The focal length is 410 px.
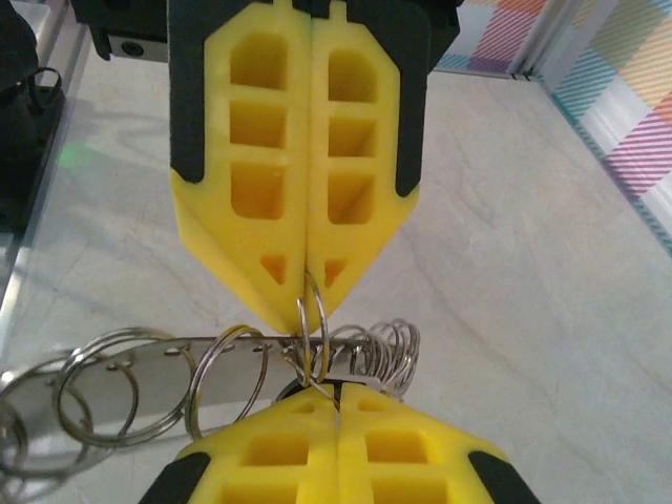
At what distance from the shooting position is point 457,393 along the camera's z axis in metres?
0.351

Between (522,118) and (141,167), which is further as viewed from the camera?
(522,118)

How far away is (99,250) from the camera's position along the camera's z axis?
1.184ft

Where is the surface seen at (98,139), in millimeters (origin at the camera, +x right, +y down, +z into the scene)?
(-248, -122, 436)

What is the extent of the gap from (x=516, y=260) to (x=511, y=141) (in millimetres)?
227

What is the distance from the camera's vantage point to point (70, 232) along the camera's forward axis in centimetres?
36.6

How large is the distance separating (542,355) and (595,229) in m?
0.223

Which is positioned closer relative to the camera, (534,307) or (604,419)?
(604,419)

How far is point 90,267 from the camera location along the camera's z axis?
35.0 cm

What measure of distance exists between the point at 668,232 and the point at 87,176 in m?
0.713

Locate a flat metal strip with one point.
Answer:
(158, 352)

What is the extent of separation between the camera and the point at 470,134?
58.2cm

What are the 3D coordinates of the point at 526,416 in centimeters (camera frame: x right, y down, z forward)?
(16.8, 14.0, 35.1)

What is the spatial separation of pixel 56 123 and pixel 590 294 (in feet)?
1.987

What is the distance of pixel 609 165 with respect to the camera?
0.630 metres

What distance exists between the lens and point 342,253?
84 millimetres

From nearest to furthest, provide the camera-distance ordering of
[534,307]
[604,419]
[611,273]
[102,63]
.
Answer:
[604,419] < [534,307] < [611,273] < [102,63]

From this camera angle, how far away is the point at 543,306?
0.426 m
